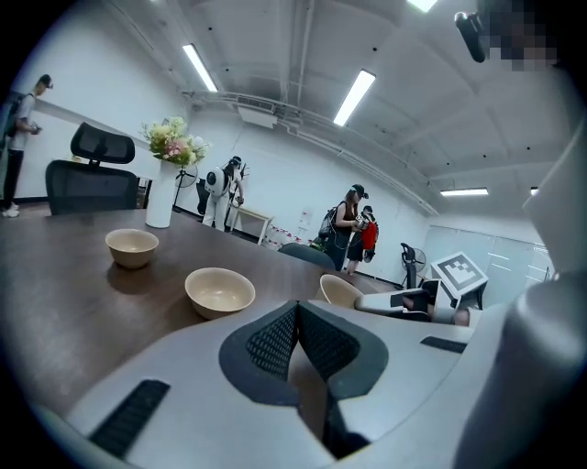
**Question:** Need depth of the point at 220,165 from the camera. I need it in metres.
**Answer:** ~3.023 m.

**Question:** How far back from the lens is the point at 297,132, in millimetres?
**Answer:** ~2672 mm.

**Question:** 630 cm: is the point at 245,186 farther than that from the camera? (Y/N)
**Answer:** N.

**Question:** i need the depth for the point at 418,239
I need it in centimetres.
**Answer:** ~365.1 cm.

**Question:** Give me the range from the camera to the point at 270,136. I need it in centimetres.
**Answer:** ~306.7 cm.

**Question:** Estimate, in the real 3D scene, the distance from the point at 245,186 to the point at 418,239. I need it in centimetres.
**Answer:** ~545.3 cm.

